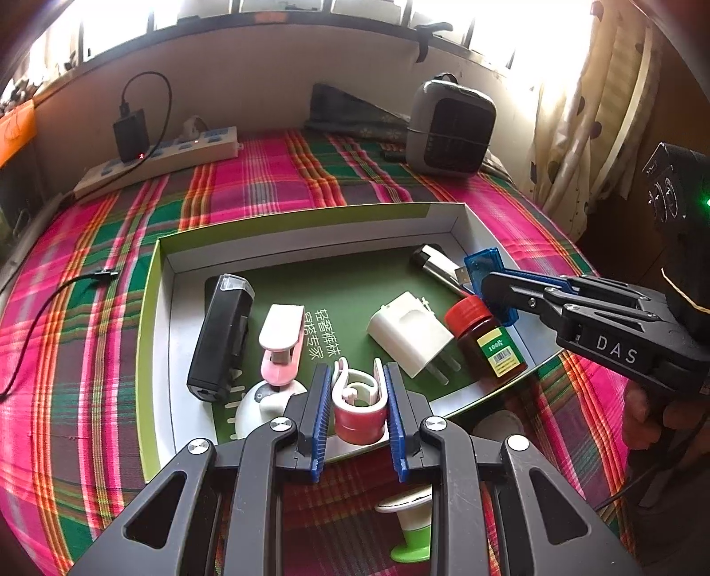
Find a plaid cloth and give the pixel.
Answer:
(80, 345)

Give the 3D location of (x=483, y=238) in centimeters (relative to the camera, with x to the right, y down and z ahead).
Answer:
(10.5, -5.1, 20.0)

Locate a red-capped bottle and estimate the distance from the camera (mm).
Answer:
(486, 338), 137 mm

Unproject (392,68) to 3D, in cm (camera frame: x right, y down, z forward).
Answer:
(6.4, -39.6, 33.6)

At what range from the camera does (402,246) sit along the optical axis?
0.217 meters

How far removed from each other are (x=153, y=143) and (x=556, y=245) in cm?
61.5

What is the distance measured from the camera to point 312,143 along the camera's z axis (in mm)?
347

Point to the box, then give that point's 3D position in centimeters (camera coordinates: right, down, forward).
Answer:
(153, 328), at (-10.9, 1.5, 11.9)

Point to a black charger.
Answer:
(130, 134)

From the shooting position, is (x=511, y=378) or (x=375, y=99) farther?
(x=375, y=99)

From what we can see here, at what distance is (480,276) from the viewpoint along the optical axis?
0.544ft

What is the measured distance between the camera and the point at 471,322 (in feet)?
0.478

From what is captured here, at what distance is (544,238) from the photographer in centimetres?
29.2

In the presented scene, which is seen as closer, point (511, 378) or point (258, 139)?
point (511, 378)

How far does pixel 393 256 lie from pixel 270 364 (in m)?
0.128

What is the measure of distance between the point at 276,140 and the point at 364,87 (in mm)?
182

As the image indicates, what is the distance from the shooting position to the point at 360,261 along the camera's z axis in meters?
0.199

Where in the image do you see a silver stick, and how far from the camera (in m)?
(439,266), 0.192 m

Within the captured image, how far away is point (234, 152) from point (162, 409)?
31.4 centimetres

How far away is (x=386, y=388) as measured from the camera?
0.101 m

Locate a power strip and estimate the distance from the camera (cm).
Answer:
[160, 161], 24.7 cm

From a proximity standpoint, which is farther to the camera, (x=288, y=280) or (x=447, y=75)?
(x=447, y=75)

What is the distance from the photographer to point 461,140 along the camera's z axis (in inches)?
11.09
